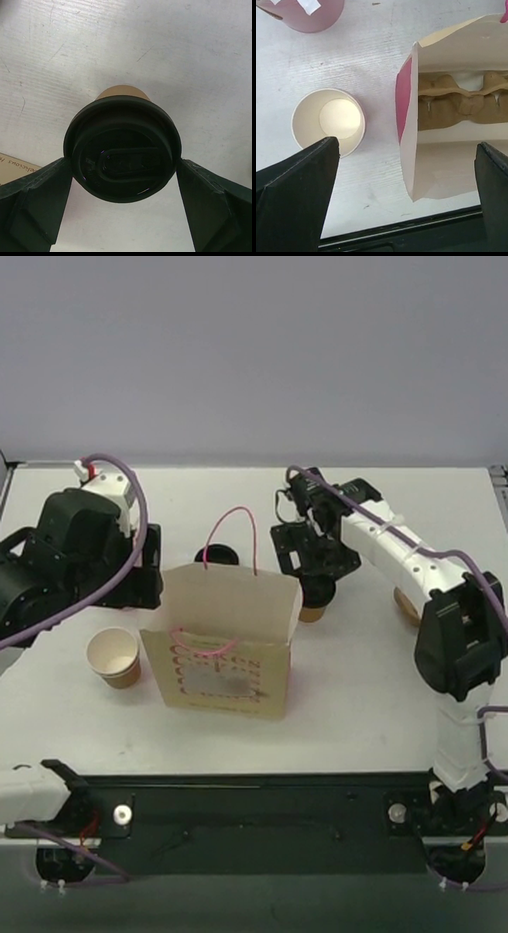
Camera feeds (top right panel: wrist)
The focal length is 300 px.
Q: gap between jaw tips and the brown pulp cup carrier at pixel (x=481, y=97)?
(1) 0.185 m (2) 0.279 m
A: 2
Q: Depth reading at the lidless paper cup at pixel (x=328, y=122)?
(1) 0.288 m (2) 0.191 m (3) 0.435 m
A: 3
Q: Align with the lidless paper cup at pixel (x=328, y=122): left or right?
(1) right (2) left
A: 2
